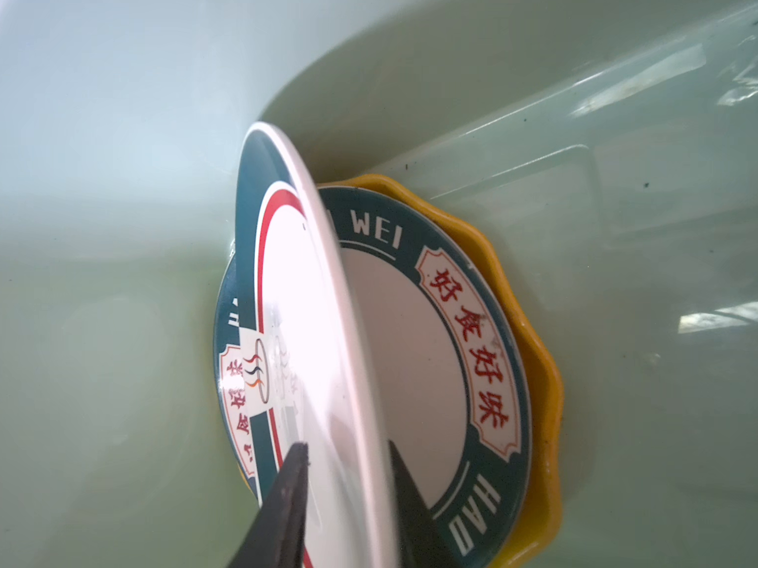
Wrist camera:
To line the gripper up with the lettered plate seen at column 293, row 364, it needs to move 17 millimeters to the left.
To line the gripper up with the yellow scalloped plate seen at column 540, row 514, it needs to move 72 millimeters to the right.
Only counting the approach direction, the yellow scalloped plate seen at column 540, row 514 is forward of the fingertip plane by 6 millimeters.
